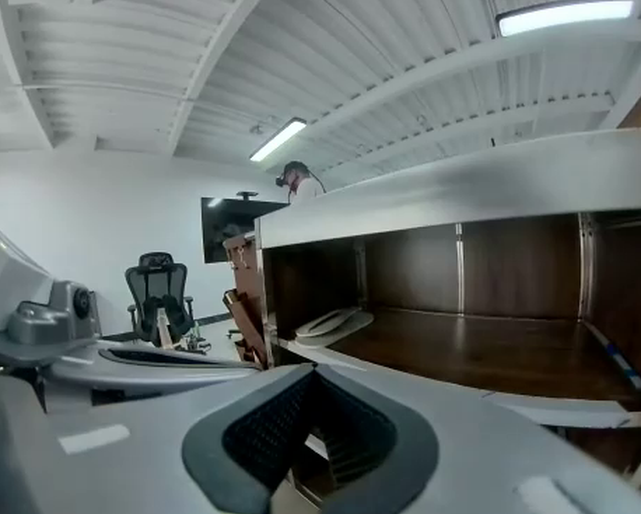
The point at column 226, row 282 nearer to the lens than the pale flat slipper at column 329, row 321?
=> No.
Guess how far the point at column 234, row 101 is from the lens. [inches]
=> Roughly 83 in.
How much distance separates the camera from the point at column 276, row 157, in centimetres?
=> Roughly 367 cm.
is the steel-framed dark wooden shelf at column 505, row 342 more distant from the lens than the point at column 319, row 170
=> No.
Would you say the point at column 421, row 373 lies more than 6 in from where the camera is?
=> Yes.
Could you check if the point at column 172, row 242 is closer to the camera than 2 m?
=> No.
